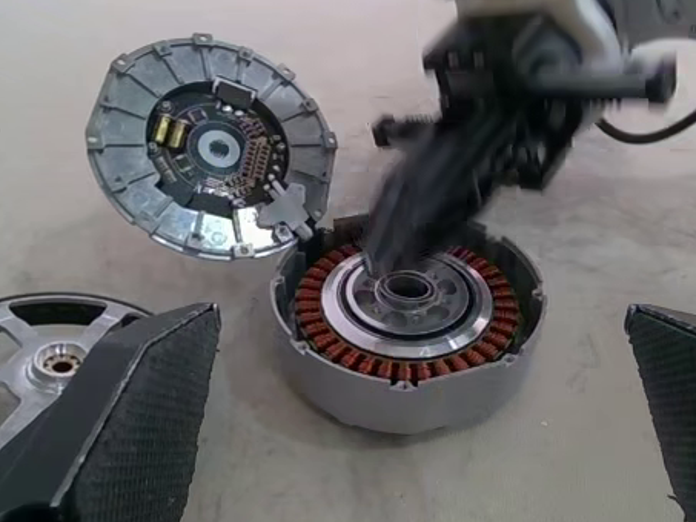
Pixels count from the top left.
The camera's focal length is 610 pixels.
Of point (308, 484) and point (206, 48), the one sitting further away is point (206, 48).
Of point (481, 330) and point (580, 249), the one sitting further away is point (580, 249).
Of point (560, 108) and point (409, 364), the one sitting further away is point (560, 108).
